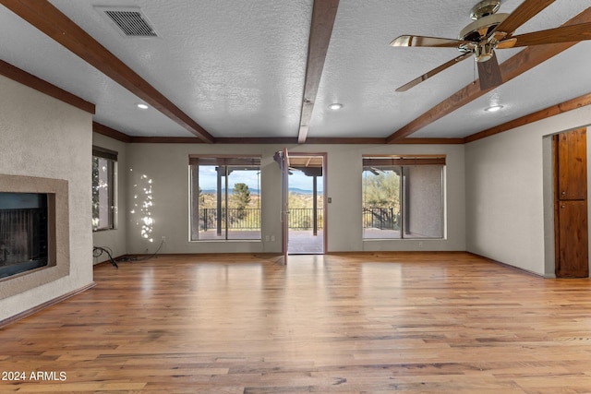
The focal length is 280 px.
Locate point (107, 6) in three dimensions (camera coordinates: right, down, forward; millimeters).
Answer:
(-1206, -1220, 1813)

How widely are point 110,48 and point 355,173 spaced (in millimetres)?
4593

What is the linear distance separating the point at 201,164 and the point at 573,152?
6356mm

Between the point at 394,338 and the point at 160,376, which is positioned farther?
the point at 394,338

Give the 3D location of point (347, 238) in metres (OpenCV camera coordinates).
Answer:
(1.09, 0.87, 5.89)

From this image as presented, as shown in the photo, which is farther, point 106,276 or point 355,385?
point 106,276

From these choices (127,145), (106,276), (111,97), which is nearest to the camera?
(111,97)

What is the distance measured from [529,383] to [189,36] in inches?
133

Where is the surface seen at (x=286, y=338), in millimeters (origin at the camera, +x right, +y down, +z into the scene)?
(-75, 1204, 2408)

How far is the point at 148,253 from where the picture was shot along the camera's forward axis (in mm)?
5707

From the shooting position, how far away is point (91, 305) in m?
3.12

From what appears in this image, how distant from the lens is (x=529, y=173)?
4.39m

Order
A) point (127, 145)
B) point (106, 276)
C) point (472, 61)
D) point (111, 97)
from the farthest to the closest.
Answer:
point (127, 145), point (106, 276), point (111, 97), point (472, 61)

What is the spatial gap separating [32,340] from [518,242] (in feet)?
20.6

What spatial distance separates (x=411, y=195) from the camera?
6246mm

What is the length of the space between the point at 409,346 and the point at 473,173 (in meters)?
4.69

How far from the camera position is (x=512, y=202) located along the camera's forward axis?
4.73 meters

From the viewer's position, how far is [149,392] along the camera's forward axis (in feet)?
5.78

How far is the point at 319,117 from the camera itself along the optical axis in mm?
4340

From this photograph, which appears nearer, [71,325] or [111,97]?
[71,325]

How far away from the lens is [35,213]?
311cm

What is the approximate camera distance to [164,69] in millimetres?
2719

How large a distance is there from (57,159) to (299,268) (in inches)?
141
